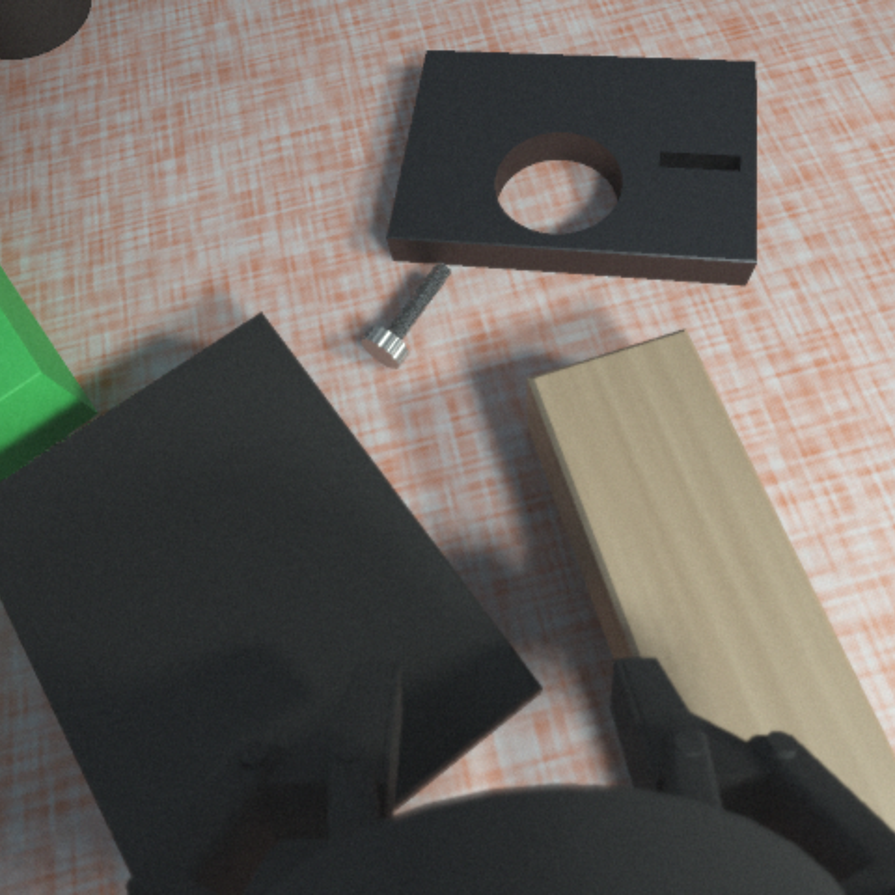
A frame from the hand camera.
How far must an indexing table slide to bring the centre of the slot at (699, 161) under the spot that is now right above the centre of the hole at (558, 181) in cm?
approximately 4.6 centimetres
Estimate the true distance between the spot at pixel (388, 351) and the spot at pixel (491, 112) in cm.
approximately 9.6 centimetres
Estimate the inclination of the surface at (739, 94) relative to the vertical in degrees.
approximately 90 degrees
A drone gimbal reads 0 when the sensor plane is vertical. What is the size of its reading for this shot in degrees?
approximately 68 degrees
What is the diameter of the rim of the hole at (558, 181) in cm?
approximately 4.1 centimetres
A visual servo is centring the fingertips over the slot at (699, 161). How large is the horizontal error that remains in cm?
approximately 17.3 centimetres
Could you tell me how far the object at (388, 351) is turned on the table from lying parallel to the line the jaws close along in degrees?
approximately 56 degrees
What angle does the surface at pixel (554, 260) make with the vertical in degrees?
approximately 0 degrees
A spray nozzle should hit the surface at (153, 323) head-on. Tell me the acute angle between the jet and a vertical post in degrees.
approximately 0 degrees
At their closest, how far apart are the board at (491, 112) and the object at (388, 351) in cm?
approximately 0.5 centimetres
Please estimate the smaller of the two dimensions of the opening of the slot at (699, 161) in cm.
approximately 0.6 centimetres
